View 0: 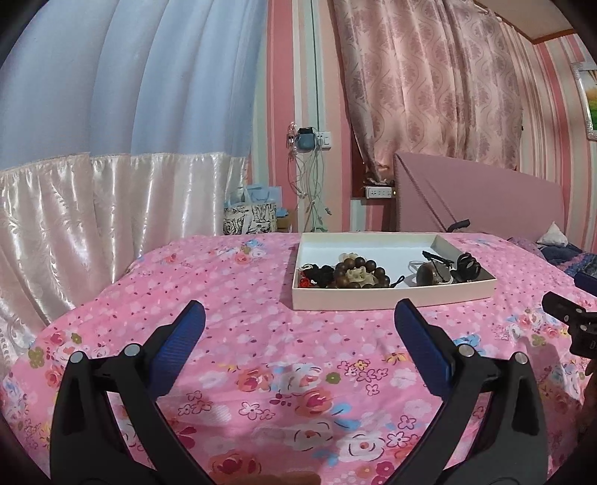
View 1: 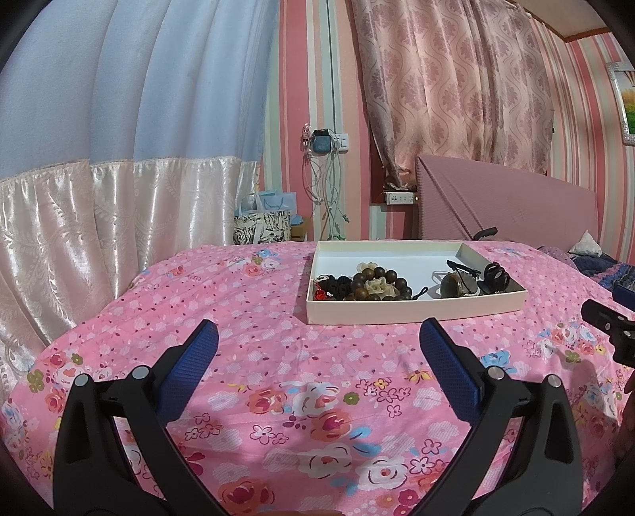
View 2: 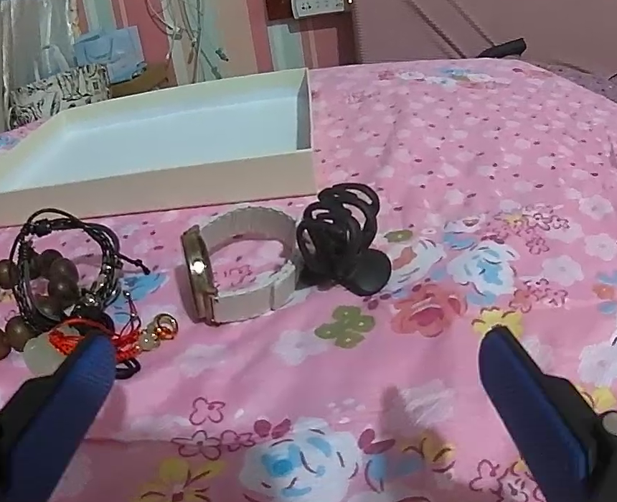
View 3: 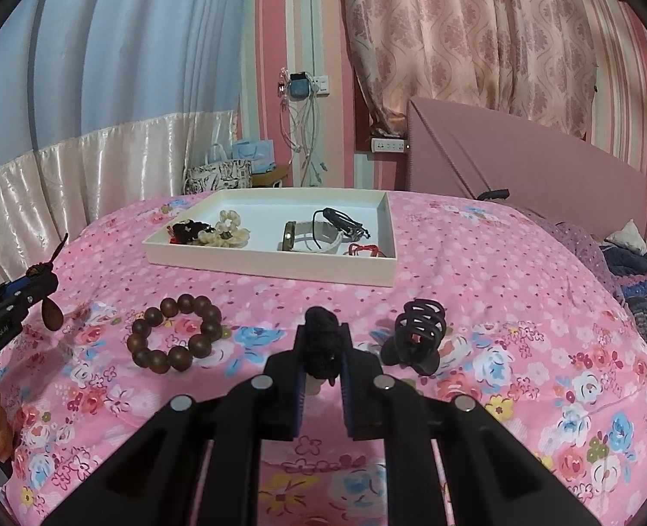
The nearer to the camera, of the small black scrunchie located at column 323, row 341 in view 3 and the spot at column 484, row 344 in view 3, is the small black scrunchie located at column 323, row 341 in view 3.
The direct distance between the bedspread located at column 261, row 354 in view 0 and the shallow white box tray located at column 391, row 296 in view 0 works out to 178 mm.
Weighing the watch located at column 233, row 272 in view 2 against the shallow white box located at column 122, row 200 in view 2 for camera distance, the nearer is the watch.
